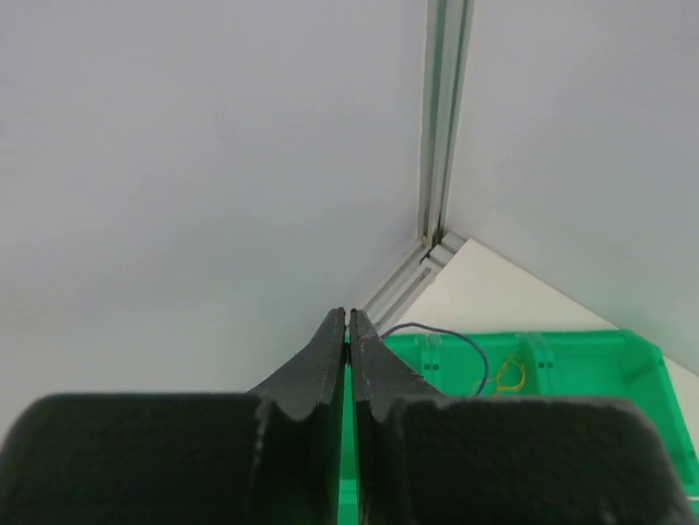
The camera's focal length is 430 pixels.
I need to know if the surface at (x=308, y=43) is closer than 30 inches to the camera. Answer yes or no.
Yes.

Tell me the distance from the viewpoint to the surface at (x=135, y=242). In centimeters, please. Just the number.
27.8

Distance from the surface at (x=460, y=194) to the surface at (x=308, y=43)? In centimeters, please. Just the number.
33.9

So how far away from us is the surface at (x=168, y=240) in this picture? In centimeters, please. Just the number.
29.8

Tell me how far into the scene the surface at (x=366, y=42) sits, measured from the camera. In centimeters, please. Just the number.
33.9

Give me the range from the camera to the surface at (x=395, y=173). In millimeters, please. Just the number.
504

